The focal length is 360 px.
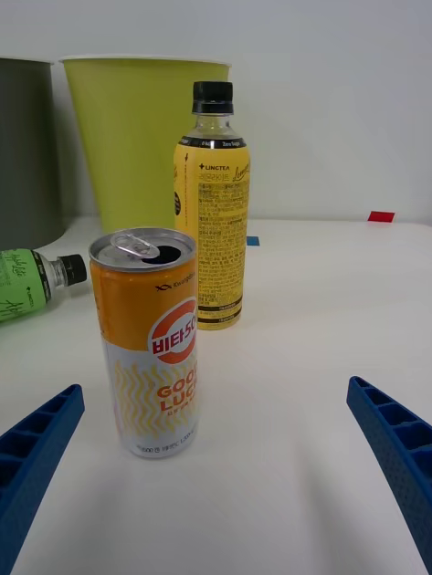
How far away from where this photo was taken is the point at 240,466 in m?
0.220

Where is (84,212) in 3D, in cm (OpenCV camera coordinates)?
(-22.6, -13.0, 61.5)

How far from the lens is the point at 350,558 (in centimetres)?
17.8

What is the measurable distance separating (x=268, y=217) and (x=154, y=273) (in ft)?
1.666

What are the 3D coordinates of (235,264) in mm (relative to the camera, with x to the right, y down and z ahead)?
(17, -20, 314)

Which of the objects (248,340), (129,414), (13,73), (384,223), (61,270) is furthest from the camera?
(384,223)

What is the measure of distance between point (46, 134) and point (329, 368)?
44.1 centimetres

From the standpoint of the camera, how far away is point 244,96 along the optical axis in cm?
53.4

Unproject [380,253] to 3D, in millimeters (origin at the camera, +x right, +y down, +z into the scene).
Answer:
(238, -50, 516)

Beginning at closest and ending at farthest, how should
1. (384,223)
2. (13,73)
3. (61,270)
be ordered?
(61,270) < (13,73) < (384,223)

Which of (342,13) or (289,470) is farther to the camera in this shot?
(342,13)

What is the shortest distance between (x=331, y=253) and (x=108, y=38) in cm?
43.4

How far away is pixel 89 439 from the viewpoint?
234 millimetres

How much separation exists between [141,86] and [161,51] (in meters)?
0.186

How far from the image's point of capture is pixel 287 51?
50.6cm

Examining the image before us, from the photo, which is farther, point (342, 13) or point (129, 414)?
point (342, 13)

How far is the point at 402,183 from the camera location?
60.9 cm

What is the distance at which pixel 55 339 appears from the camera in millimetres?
323

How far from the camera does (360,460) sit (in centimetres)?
22.5

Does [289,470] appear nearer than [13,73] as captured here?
Yes

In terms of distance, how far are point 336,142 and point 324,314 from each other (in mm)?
339

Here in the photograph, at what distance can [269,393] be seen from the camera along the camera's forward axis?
10.79 inches

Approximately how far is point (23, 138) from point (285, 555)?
482 mm
